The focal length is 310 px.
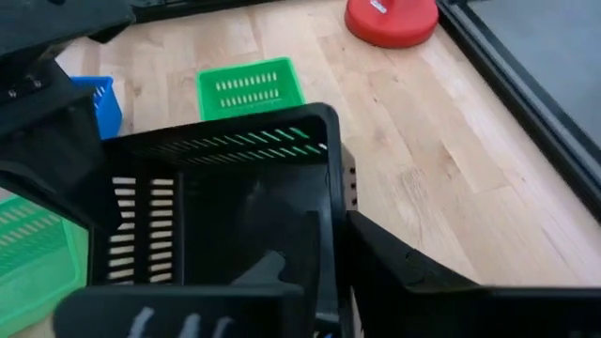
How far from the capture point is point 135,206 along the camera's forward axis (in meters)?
0.177

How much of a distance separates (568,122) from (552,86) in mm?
222

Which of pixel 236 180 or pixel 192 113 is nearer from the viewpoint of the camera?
pixel 236 180

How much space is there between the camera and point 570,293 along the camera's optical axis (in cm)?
3.4

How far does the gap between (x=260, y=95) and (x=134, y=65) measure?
0.684 feet

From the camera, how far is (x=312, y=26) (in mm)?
483

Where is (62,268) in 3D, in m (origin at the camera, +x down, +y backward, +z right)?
(0.098, -0.297, -0.237)

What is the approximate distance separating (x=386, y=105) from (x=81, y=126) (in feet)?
1.125

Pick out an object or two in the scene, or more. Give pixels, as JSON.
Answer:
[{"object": "basket wall", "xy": [331, 216]}]

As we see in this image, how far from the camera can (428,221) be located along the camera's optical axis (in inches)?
12.81

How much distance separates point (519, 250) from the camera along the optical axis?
1.019 ft

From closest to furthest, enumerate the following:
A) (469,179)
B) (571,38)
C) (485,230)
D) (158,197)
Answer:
(158,197) < (485,230) < (469,179) < (571,38)

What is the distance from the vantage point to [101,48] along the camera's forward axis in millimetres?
456

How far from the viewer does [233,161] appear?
0.170 m

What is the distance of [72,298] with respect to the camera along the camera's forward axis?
3.4 cm

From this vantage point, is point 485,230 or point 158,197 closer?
point 158,197

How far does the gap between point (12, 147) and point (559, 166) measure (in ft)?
1.571

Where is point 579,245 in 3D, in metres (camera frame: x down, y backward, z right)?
(0.078, -0.313, 0.288)
